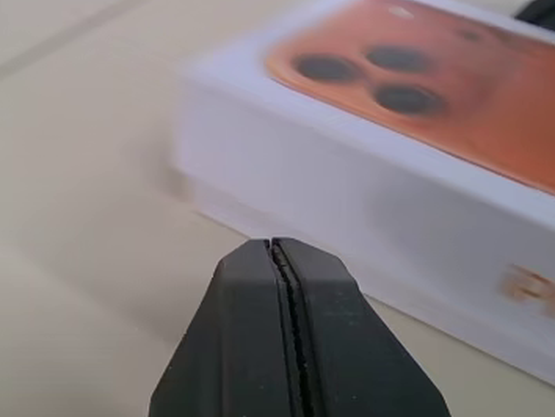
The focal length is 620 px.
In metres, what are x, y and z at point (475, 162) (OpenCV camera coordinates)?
(0.038, -0.009, 0.126)

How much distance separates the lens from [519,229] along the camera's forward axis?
11.8cm

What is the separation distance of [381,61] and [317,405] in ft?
0.361

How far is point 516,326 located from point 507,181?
30mm

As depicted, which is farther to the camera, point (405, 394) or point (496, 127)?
point (496, 127)

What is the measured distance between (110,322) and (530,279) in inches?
3.25

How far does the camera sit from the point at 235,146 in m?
0.142

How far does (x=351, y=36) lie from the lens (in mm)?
164

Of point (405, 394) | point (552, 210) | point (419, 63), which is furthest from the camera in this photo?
point (419, 63)

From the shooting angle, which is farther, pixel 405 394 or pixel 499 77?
pixel 499 77

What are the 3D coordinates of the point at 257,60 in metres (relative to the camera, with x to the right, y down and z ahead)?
(-0.005, -0.035, 0.146)

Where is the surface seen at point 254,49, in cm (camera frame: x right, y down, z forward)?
(-0.6, -3.9, 15.0)

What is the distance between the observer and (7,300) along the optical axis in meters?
0.127

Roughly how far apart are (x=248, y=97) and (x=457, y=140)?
4.4 cm

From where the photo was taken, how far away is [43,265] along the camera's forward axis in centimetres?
13.6

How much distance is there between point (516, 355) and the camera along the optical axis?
0.133 metres

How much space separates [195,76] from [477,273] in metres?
0.072

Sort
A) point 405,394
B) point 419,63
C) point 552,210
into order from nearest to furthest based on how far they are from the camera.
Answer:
1. point 405,394
2. point 552,210
3. point 419,63

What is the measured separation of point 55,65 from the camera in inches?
8.12

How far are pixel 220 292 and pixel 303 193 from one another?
6.6 cm

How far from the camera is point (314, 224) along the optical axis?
0.463 ft

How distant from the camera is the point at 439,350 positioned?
134 mm

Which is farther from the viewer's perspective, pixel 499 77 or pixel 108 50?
pixel 108 50
